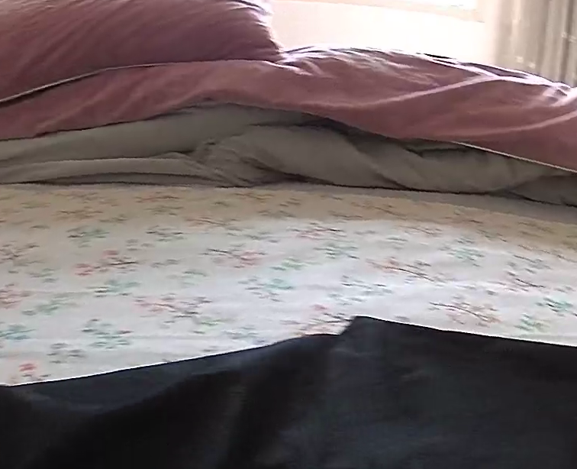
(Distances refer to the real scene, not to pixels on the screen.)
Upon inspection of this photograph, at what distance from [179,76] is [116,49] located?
0.410 ft

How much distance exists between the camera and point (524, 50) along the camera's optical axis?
2.352 meters

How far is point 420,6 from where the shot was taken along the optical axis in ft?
8.238

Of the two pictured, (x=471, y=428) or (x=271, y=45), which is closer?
(x=471, y=428)

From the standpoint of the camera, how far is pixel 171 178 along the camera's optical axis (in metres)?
0.785

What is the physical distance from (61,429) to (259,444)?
9.3 centimetres

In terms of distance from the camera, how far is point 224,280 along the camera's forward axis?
1.581 feet

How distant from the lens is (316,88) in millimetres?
796

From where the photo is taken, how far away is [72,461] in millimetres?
216

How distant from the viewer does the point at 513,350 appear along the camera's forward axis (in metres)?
0.359

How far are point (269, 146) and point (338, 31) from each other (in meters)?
1.965

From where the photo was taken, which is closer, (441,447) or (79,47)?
(441,447)

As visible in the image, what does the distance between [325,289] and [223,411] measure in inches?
8.84

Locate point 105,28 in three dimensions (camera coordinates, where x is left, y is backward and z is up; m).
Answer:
(0.288, -0.832, 0.336)

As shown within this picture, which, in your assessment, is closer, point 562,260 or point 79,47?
point 562,260

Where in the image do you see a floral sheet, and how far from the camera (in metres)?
[274,263], 0.520 metres

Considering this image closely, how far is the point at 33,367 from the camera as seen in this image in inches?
13.27

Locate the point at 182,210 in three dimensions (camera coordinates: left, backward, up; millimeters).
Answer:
(122, -652, 30)
